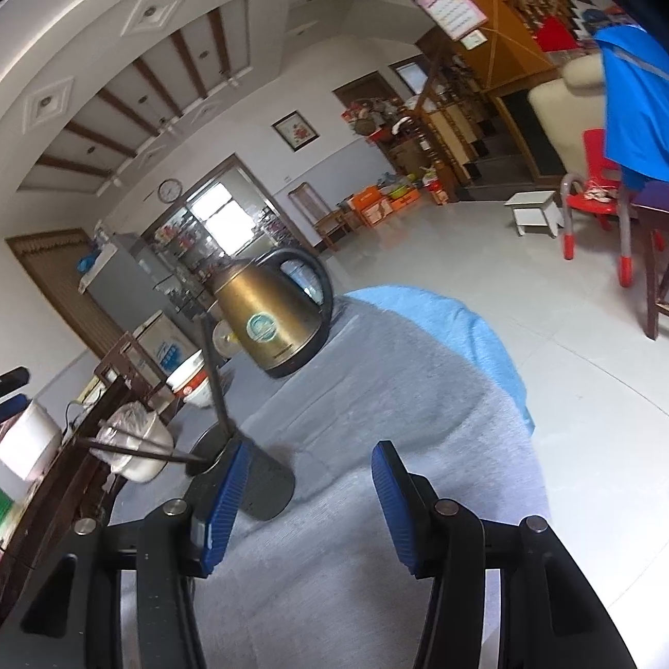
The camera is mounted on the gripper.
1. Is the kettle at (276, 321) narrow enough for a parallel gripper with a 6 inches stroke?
No
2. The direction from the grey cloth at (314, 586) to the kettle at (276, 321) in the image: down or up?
Up
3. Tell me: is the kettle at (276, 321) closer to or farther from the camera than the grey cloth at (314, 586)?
Farther
